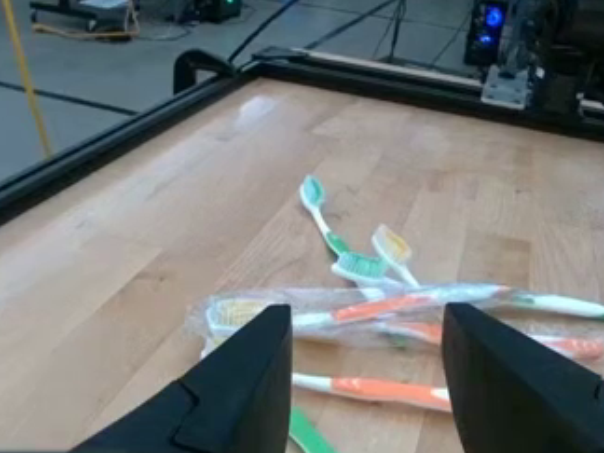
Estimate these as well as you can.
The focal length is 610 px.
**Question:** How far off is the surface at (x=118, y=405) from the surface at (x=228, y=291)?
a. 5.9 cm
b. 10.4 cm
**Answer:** b.

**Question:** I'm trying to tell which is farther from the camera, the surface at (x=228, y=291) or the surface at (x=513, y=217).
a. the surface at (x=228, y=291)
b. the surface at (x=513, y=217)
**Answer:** b.

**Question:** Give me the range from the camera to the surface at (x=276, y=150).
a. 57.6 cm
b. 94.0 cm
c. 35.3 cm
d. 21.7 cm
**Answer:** a.

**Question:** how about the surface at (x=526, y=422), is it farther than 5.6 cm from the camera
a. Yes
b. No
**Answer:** a.

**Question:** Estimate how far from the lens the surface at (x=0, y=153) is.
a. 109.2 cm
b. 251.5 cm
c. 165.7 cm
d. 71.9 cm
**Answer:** b.

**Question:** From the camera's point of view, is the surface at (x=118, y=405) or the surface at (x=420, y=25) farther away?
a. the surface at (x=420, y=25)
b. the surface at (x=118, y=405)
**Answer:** a.

